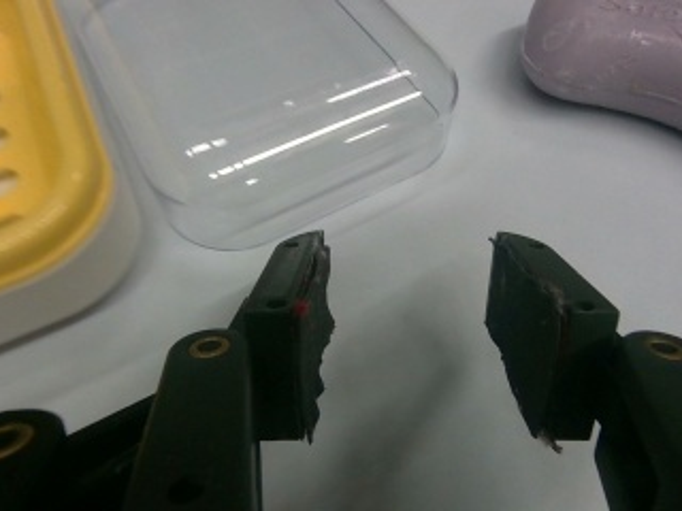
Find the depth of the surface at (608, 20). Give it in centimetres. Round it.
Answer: 14 centimetres.
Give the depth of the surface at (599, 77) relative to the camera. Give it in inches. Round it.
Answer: 6 inches.
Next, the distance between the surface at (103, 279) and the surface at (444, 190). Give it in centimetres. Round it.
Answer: 10 centimetres.
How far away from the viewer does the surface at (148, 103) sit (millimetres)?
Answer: 159 millimetres.
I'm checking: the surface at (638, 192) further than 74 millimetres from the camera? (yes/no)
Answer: Yes.
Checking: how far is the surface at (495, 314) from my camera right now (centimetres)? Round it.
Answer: 9 centimetres.
